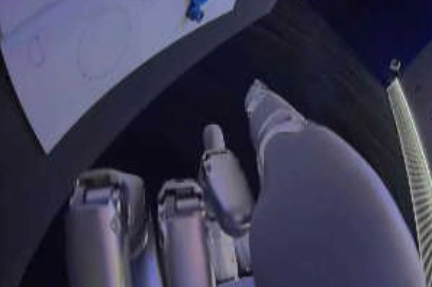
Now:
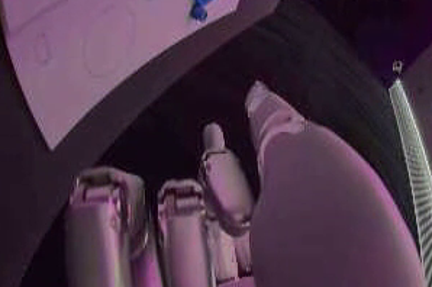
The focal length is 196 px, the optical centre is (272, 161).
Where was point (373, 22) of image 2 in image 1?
[371, 21]
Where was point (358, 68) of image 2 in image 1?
[357, 68]
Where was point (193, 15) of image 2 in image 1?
[189, 15]
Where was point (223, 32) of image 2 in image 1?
[221, 32]
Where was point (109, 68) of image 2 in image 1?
[105, 70]
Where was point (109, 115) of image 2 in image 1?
[105, 116]
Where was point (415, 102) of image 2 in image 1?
[413, 101]
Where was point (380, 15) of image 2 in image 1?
[378, 14]
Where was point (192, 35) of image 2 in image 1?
[188, 35]
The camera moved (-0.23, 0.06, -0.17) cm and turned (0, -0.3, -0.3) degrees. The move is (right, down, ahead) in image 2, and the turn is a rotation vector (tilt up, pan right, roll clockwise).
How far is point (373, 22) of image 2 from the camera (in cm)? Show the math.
Same point in image 1: (371, 21)
Lens distortion: too large to triangulate
Depth ~ 220.8 cm
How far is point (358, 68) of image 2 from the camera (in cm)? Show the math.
Same point in image 1: (357, 68)
Lens distortion: too large to triangulate
Depth ~ 211.2 cm
